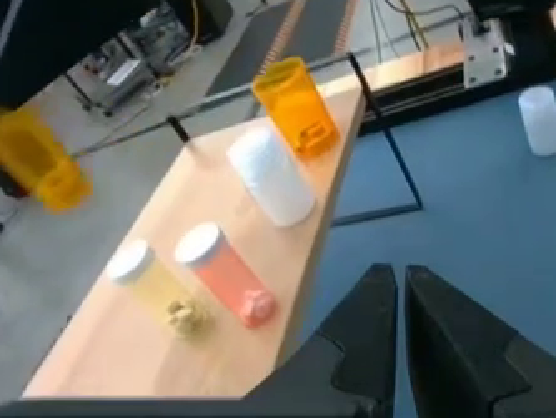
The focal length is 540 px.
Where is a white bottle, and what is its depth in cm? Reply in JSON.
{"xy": [540, 112], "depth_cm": 49.6}
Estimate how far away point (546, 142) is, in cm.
51.1
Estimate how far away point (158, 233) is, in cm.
42.3
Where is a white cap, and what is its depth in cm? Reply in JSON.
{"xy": [134, 257], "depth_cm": 29.2}
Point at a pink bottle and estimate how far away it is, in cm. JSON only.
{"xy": [207, 253], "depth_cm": 26.8}
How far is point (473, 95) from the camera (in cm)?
63.4
